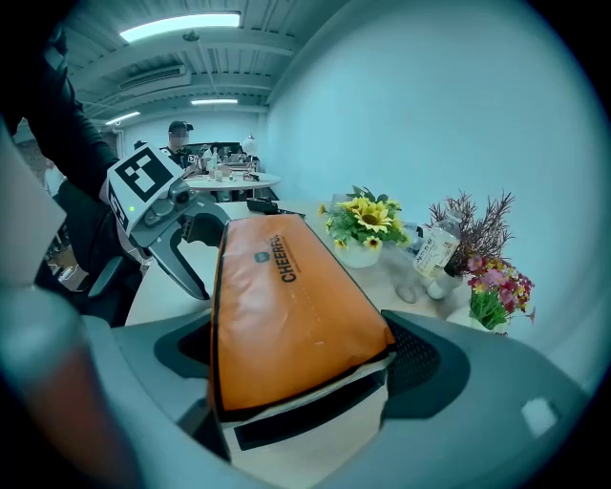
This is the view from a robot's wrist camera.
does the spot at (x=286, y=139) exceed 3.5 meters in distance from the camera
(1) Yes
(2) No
(2) No

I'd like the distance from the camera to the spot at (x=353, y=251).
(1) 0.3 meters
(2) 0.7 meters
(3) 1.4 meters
(1) 0.3 meters

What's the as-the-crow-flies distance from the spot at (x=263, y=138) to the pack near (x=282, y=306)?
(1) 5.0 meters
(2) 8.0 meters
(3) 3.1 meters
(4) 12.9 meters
(1) 5.0 meters

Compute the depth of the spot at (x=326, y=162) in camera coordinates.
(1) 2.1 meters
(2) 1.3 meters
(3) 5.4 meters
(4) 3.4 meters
(2) 1.3 meters

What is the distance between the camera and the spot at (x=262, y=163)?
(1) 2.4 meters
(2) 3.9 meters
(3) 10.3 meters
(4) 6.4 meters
(2) 3.9 meters

